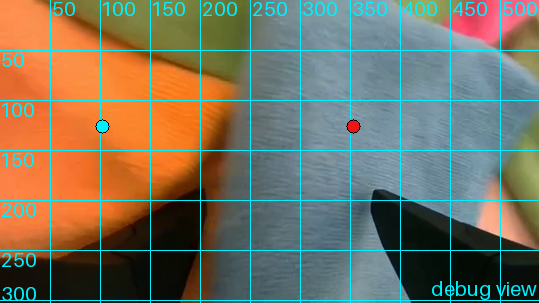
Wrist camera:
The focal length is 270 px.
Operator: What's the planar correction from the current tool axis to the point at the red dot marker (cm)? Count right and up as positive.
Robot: +2.4, +2.7
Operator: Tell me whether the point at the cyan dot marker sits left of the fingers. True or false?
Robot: True.
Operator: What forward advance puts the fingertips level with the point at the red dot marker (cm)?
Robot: 0.9
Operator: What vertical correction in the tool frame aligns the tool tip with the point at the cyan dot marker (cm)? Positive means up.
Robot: +3.2
